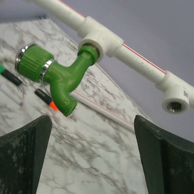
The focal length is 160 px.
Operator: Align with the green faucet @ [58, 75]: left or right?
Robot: left
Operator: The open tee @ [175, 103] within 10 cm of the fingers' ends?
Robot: no
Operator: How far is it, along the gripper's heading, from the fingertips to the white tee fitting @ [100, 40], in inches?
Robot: 4.5 in
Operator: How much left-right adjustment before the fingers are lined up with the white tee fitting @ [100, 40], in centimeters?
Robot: right 1.0 cm
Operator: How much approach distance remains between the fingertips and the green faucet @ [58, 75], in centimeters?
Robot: 4.5 cm
